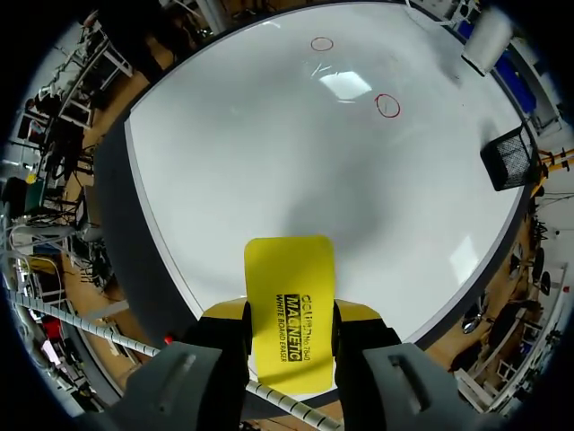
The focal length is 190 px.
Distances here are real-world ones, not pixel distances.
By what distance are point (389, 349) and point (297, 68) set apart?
0.298m

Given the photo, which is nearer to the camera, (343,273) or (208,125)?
(343,273)

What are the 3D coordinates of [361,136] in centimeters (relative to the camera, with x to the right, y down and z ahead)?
(7.9, -9.3, 18.9)

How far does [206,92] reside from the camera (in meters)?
0.211

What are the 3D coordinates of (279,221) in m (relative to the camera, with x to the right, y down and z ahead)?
(-0.013, 0.001, 0.192)

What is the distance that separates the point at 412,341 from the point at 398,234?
15.0 centimetres

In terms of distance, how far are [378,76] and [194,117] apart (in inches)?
10.50

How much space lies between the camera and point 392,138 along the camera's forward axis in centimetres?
18.5

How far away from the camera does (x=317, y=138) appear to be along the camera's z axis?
7.59 inches

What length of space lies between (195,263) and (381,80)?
34.4cm

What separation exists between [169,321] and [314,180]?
10.89 inches

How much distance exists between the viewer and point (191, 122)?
0.210m

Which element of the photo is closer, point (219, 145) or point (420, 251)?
point (420, 251)

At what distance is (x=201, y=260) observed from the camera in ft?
0.649

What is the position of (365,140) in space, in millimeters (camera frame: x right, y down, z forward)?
(83, -89, 188)

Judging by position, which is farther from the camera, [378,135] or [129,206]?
[129,206]

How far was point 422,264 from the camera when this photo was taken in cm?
17.6

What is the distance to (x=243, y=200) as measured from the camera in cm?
19.6

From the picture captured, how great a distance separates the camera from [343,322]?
73 millimetres

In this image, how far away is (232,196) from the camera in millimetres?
198

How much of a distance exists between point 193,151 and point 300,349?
9.33 inches
